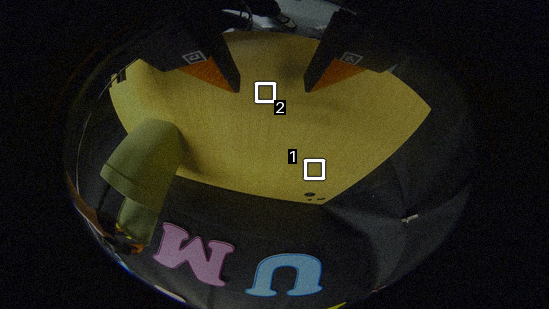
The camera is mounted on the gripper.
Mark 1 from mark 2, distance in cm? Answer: Around 32.7 centimetres.
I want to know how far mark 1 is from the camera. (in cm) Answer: Depth: 45.0 centimetres.
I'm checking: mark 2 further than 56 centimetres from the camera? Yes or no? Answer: No.
